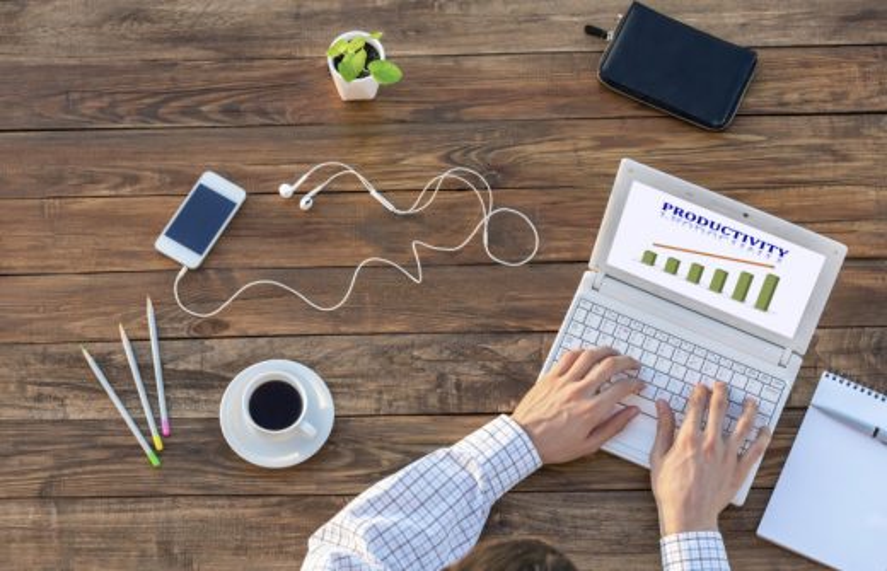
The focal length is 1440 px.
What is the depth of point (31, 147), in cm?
181.9
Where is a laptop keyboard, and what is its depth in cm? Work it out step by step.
Location: (671, 365)
Edge pixels: (568, 321), (775, 409)
Size in the image = √((775 − 568)² + (409 − 321)²) = 225 px
Actual size ≈ 26.9 cm
Distance = focal length × actual size / size in the image = 1440 × 26.9 / 225 = 172.2 cm
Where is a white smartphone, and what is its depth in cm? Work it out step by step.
Location: (200, 220)
Edge pixels: (173, 258), (229, 181)
Size in the image = √((229 − 173)² + (258 − 181)²) = 95 px
Actual size ≈ 11.7 cm
Distance = focal length × actual size / size in the image = 1440 × 11.7 / 95 = 177.3 cm
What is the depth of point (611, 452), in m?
1.705
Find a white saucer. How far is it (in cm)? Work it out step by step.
Location: (270, 444)
Edge pixels: (222, 430), (333, 408)
Size in the image = √((333 − 222)² + (430 − 408)²) = 113 px
Actual size ≈ 13.3 cm
Distance = focal length × actual size / size in the image = 1440 × 13.3 / 113 = 169.5 cm
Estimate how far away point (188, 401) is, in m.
1.732
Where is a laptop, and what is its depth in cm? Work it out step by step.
Location: (700, 299)
Edge pixels: (597, 237), (799, 367)
Size in the image = √((799 − 597)² + (367 − 237)²) = 240 px
Actual size ≈ 28.6 cm
Distance = focal length × actual size / size in the image = 1440 × 28.6 / 240 = 171.6 cm
